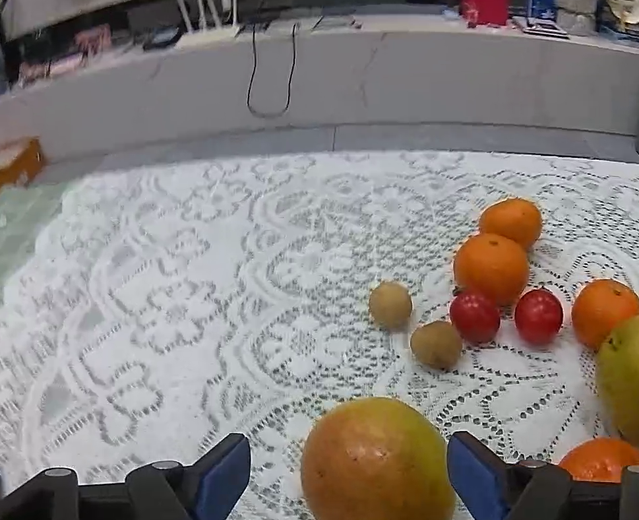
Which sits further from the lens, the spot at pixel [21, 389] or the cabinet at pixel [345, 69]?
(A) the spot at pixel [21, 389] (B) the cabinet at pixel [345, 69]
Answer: B
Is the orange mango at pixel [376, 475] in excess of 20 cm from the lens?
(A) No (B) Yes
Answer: A
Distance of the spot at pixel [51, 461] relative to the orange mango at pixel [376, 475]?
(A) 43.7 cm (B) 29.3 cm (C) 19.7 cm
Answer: C
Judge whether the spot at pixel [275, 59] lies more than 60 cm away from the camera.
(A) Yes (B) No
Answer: A
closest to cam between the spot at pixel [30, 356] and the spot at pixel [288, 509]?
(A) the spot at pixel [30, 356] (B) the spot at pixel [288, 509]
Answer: B
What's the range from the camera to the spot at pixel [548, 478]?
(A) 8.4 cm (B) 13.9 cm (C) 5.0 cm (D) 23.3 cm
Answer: A
